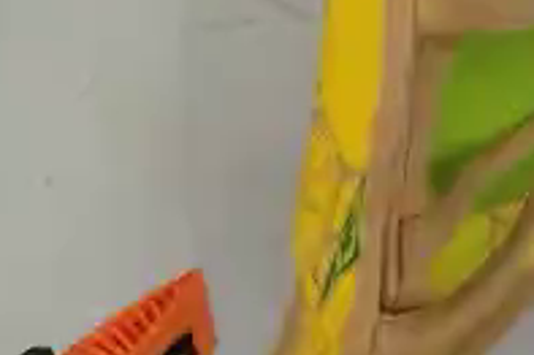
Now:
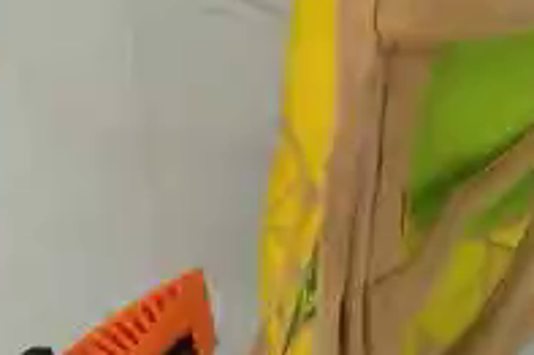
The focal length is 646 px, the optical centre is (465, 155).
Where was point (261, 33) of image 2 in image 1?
[295, 39]
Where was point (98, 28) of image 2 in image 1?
[154, 35]
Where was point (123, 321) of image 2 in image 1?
on the gripper
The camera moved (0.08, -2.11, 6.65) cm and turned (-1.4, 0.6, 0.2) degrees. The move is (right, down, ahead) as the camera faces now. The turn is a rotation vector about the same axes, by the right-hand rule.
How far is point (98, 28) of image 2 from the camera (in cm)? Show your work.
Match in image 1: (154, 35)
Lens distortion: small
Without the rotation = (154, 35) rotated by (1.4, -0.6, -0.2) degrees = (144, 19)
Shift in x = 144 − 98 = 46 px
Pixels from centre = 144 − 465 = -321 px
Depth = (focal length × move right − pixels from centre × move ahead) ÷ shift = (646 × 0.08 − (-321) × 6.65) ÷ 46 = (51.68 − (-2134.65)) ÷ 46 = 2186.33 ÷ 46 = 47.5 cm
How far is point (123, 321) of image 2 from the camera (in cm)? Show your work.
Match in image 1: it moves with the camera, so can't triangulate
Estimated depth ≈ 14.9 cm
